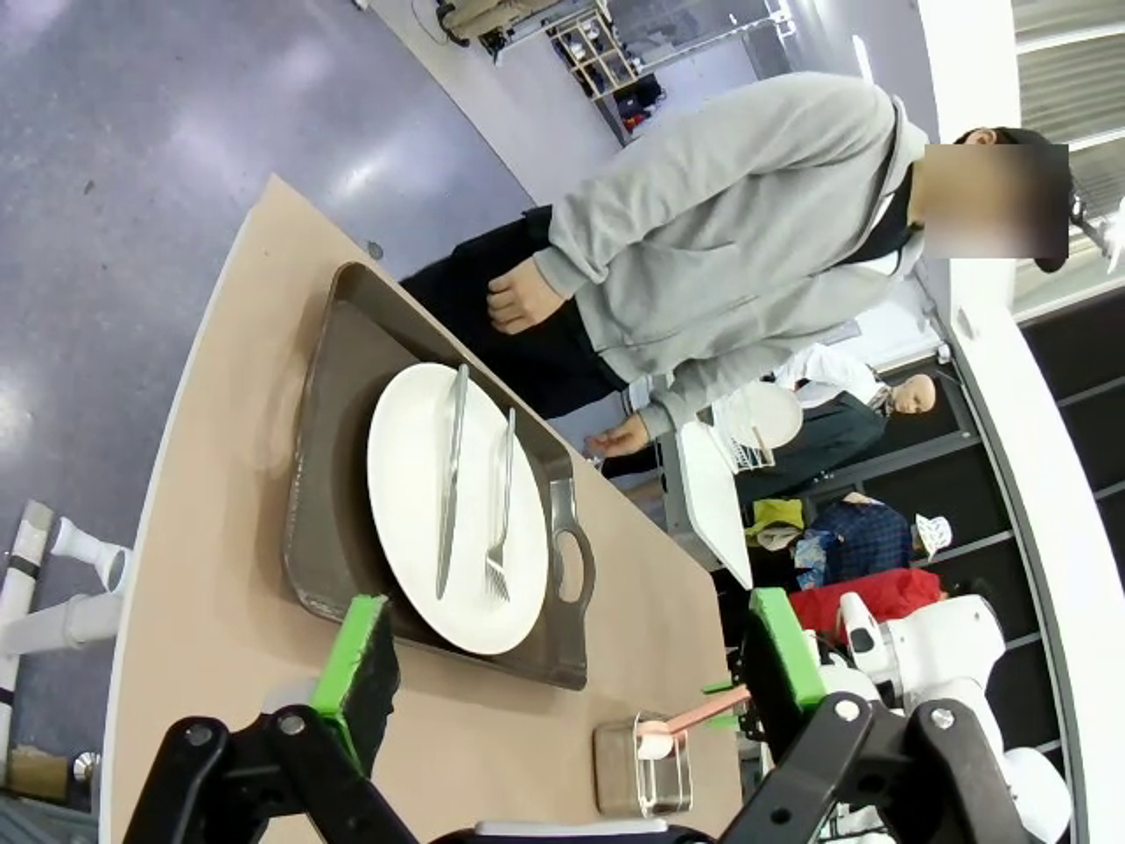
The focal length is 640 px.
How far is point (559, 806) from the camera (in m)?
0.55
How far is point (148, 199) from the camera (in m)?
1.19
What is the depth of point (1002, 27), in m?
2.07
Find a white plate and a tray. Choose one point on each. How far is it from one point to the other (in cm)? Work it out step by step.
White plate: pixel (412, 422), depth ≈ 51.2 cm
Tray: pixel (377, 334), depth ≈ 52.6 cm
Offset across the image ≈ 8.3 cm
Depth offset = 52.6 - 51.2 = 1.4 cm
Total distance = √(offset across the image² + depth offset²) = √(8.3² + 1.4²) = 8.4 cm
